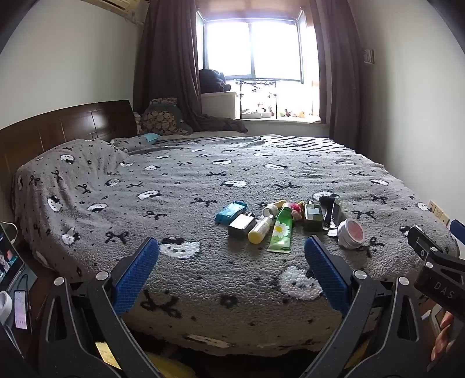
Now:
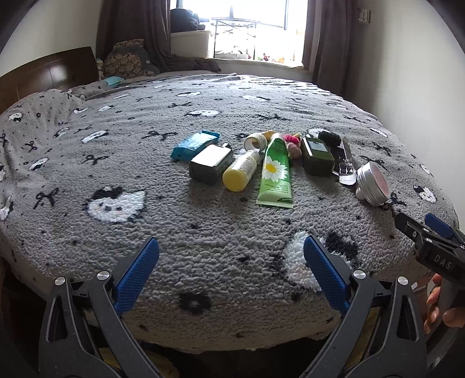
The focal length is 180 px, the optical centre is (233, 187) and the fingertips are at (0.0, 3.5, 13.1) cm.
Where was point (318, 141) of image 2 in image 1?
[315, 206]
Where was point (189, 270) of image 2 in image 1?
[227, 284]
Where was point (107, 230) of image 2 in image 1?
[176, 262]
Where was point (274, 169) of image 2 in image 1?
[281, 229]
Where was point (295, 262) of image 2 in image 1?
[286, 282]
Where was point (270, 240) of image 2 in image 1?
[272, 270]
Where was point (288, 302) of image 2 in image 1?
[280, 304]
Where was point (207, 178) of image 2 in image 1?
[238, 236]
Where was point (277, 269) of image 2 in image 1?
[275, 284]
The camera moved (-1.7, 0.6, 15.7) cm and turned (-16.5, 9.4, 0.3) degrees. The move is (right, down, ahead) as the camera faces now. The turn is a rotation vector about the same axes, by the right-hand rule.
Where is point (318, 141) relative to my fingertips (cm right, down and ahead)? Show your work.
Match in image 1: (315, 206)
Lens distortion: significant, but it mostly cancels in the depth
With the camera's turn undone = (315, 206) rotated by (16.5, -9.4, -0.3) degrees = (282, 154)
Disparity in x = 282 - 318 = -36 px
Pixels from centre = 282 - 233 = 49 px
Depth = (focal length × move right - pixels from centre × move ahead) / disparity = (180 × (-1.7) - 49 × 15.7) / (-36) = (-306 - 769.3) / (-36) = -1075.3 / (-36) = 29.9 cm
Right of the camera ≈ 15.9 cm
Down from the camera ≈ -8.5 cm
Offset = (right, down, depth) - fingertips = (15.9, -8.5, 29.9) - (0.0, 3.5, 13.1) = (15.9, -12.0, 16.8) cm
Between the fingers? no
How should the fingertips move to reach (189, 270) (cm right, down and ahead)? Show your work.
Match in image 1: (227, 284)
Lens distortion: too large to triangulate
Depth by eye ≈ 15.0 cm
Right of the camera ≈ -4.1 cm
Down from the camera ≈ 7.7 cm
Offset = (right, down, depth) - fingertips = (-4.1, 7.7, 15.0) - (0.0, 3.5, 13.1) = (-4.1, 4.2, 1.9) cm
Between the fingers? no
